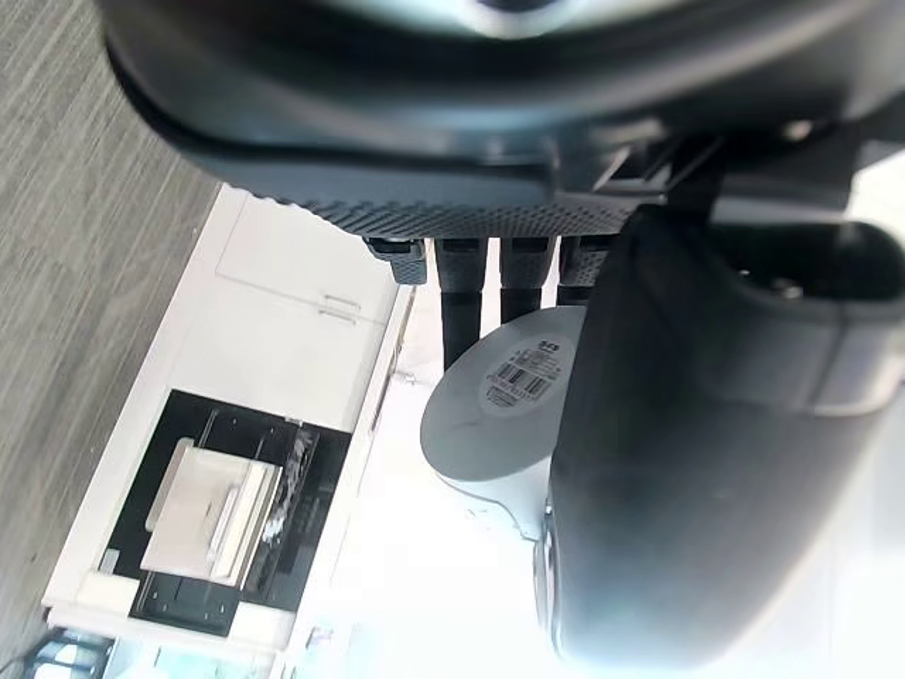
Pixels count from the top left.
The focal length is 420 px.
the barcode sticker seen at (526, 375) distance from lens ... 5 in
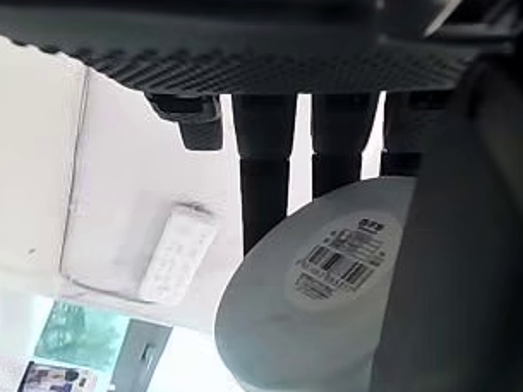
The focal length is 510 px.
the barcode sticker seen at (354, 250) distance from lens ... 5 in
